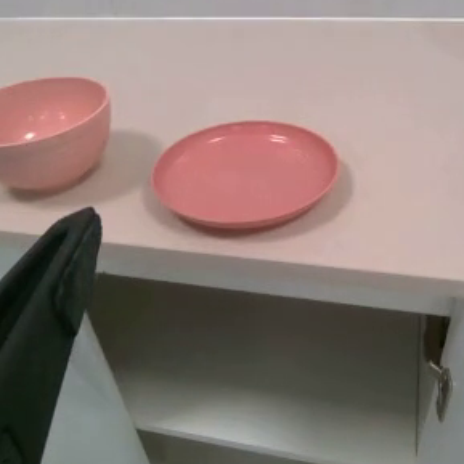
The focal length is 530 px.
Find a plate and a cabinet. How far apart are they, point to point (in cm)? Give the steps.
Plate: pixel (244, 172), depth: about 50.9 cm
Cabinet: pixel (270, 398), depth: about 73.0 cm
Gap in the image plane: about 28.7 cm
Depth gap = 73.0 - 50.9 = 22.1 cm
Straight-line distance = sqrt(gap in the image plane^2 + depth gap^2) = sqrt(28.7^2 + 22.1^2) = 36.2 cm
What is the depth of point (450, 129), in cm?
54.1
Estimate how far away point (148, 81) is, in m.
0.70
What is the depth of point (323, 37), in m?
0.78
